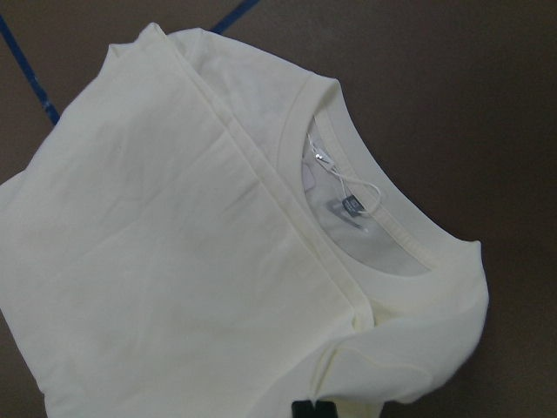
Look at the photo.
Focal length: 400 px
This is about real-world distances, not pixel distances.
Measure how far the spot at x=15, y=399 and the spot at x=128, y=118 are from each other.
approx. 28.1 cm
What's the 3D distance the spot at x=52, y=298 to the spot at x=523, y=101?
approx. 41.1 cm
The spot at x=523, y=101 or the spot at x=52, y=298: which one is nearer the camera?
the spot at x=523, y=101
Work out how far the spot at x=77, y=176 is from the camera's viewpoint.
approx. 37.0 cm
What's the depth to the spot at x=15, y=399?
approx. 37.2 cm
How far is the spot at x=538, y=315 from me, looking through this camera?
approx. 27.5 cm
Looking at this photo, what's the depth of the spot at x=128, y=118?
approx. 36.0 cm
